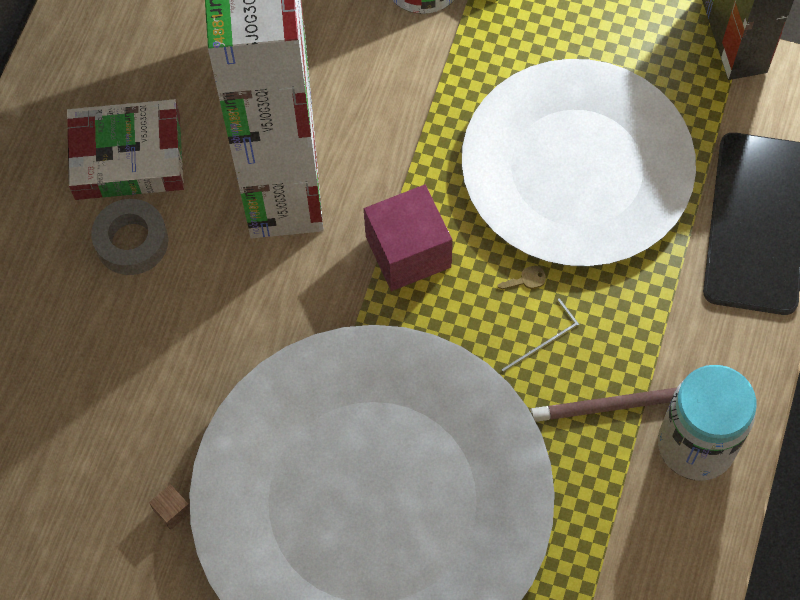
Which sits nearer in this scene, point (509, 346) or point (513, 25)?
point (509, 346)

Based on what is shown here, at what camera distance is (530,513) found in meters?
1.22

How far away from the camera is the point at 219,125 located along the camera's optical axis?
1.38 meters

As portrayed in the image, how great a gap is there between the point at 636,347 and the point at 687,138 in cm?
18.3

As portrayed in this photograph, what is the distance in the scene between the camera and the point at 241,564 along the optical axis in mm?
1213

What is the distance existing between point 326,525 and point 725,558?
297 mm

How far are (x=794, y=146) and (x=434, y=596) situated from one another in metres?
0.47

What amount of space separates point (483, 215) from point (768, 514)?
834 mm

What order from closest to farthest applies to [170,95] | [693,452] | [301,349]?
1. [693,452]
2. [301,349]
3. [170,95]

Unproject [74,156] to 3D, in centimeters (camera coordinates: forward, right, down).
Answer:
(133.6, -26.3, -11.6)

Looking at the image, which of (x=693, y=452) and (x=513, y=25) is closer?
(x=693, y=452)

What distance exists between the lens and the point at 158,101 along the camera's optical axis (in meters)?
1.35

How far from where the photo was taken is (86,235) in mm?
1338

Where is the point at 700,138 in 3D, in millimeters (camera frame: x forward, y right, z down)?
(1362, 247, -133)

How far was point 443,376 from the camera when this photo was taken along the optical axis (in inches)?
49.92

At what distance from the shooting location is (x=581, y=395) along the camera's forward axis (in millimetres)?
1275

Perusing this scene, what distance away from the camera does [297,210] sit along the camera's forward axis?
1297mm
